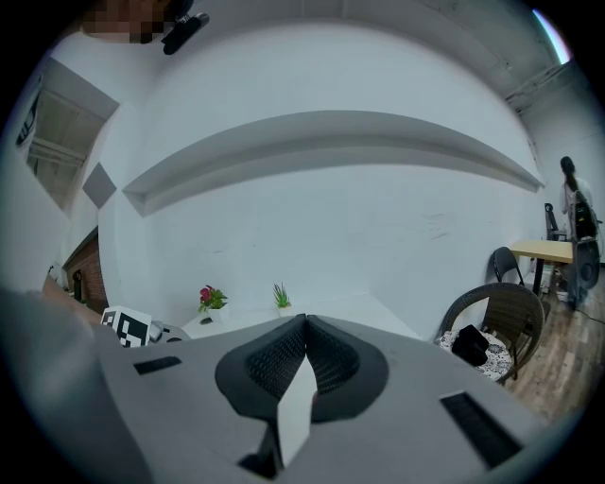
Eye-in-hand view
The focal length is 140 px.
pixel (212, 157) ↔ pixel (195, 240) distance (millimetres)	350
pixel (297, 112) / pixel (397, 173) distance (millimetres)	462
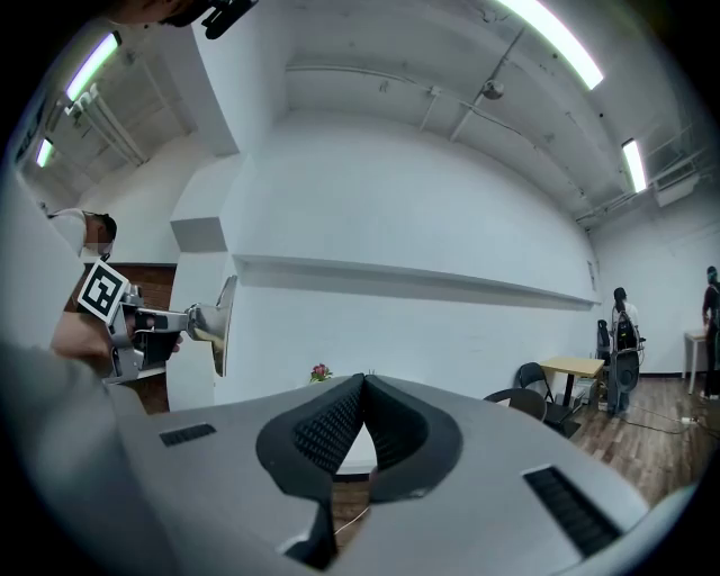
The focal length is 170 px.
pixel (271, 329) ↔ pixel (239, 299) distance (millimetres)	199
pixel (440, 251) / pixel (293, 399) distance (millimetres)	841
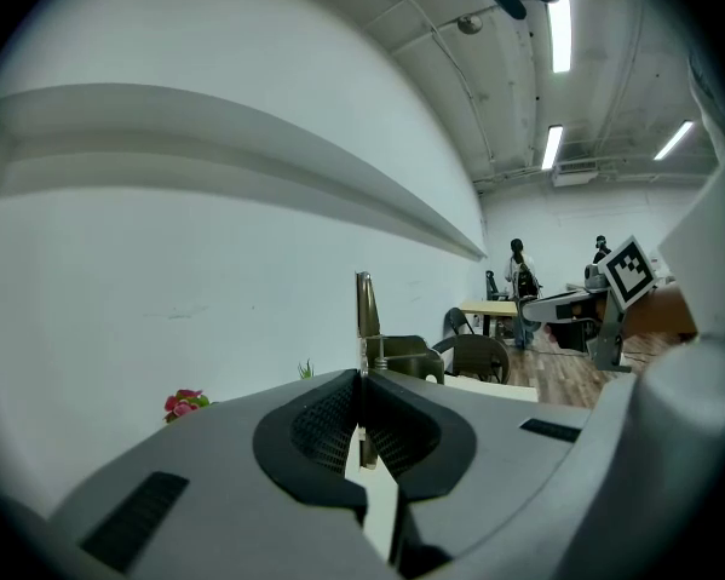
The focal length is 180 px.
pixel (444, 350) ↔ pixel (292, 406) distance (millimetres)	1315
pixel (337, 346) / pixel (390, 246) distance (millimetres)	498
